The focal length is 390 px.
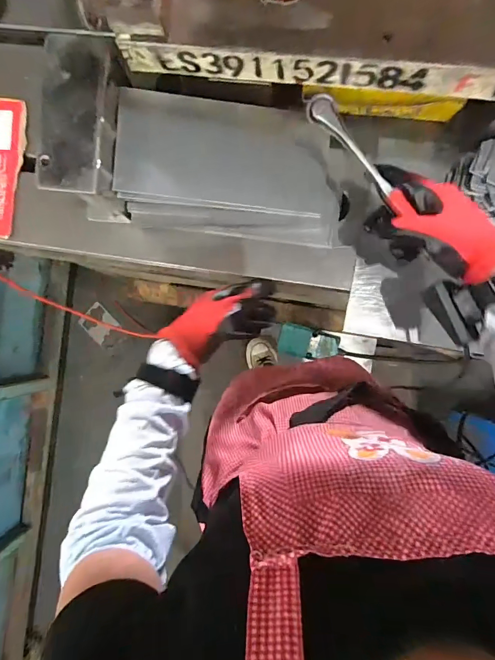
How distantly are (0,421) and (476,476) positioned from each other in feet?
4.61

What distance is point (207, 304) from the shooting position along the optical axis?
0.43m

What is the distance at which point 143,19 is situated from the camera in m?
0.41

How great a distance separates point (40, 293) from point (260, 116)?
1260 millimetres

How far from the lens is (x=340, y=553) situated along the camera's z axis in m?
0.19

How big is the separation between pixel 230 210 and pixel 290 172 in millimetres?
93

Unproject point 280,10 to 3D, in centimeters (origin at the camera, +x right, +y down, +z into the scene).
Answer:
(3.4, -32.6, 41.4)

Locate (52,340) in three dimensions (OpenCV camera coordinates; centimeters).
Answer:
(-75.8, 4.5, 149.3)

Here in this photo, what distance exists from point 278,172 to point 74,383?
1424mm

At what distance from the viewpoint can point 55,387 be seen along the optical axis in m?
1.50

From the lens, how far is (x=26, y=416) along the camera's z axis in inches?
54.50

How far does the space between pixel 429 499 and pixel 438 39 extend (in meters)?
0.45

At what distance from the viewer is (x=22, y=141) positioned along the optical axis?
0.57m

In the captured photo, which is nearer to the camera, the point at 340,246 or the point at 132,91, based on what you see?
the point at 132,91

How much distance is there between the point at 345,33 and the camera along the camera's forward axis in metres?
0.42

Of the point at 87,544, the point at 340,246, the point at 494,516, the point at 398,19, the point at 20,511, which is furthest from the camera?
the point at 20,511

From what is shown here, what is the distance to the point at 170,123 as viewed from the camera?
48.6 centimetres

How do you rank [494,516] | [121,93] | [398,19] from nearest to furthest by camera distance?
[494,516] → [398,19] → [121,93]

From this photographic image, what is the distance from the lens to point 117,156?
47.3 cm

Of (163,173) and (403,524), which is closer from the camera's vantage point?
(403,524)

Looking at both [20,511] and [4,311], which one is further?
[20,511]

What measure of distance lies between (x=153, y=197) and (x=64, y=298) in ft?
3.89

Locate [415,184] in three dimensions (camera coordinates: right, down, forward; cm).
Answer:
(17.1, -14.7, 40.9)
